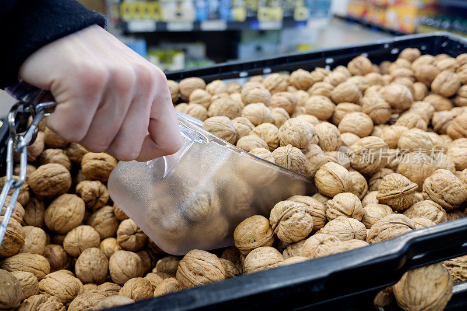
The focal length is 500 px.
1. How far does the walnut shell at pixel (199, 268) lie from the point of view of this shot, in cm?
Looks like 40.9 centimeters.
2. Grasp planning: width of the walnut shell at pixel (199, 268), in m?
0.038 meters
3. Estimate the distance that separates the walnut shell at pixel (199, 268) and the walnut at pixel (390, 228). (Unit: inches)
Around 6.2 inches.
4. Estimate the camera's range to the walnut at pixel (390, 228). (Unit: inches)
The walnut at pixel (390, 228) sits about 15.6 inches away.
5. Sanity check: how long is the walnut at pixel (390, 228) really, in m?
Somewhere around 0.039 meters.
